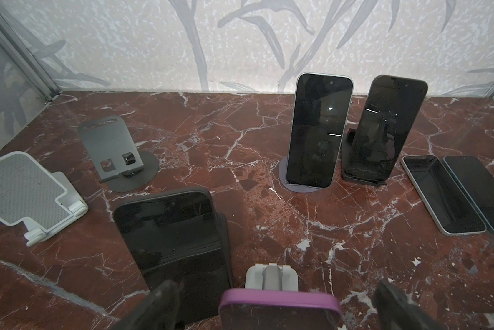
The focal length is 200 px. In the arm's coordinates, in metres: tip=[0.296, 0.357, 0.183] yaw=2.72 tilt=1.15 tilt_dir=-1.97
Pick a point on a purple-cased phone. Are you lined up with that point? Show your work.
Purple-cased phone: at (279, 323)
Going straight down, the gripper lands at: (272, 298)
Gap right in the picture ≈ 0.003 m
Gap up in the picture ≈ -0.010 m
Picture right, in the arm's axes = (cos(yaw), sin(yaw)) = (cos(2.72), sin(2.72)) = (-0.912, 0.409)
Picture up, in the arm's axes = (-sin(yaw), cos(yaw)) = (-0.409, -0.912)
Move = gap right × picture right + gap up × picture up = 0.003 × (-0.912, 0.409) + (-0.010) × (-0.409, -0.912) = (0.001, 0.010) m
New position = tip + move = (0.296, 0.357) + (0.001, 0.010) = (0.297, 0.367) m
Distance to move = √(0.001² + 0.010²) = 0.010 m
Lined up (within 0.02 m)? 0.010 < 0.02, so yes
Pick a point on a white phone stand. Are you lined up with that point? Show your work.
White phone stand: at (271, 277)
Going straight down, the gripper lands at: (272, 298)
Gap right in the picture ≈ -0.005 m
Gap up in the picture ≈ 0.038 m
Picture right, in the arm's axes = (cos(yaw), sin(yaw)) = (cos(2.72), sin(2.72)) = (-0.912, 0.409)
Picture up, in the arm's axes = (-sin(yaw), cos(yaw)) = (-0.409, -0.912)
Move = gap right × picture right + gap up × picture up = -0.005 × (-0.912, 0.409) + 0.038 × (-0.409, -0.912) = (-0.011, -0.037) m
New position = tip + move = (0.296, 0.357) + (-0.011, -0.037) = (0.285, 0.320) m
Distance to move = √((-0.011)² + (-0.037)²) = 0.039 m
Lined up (within 0.02 m)? 0.039 ≥ 0.02, so no
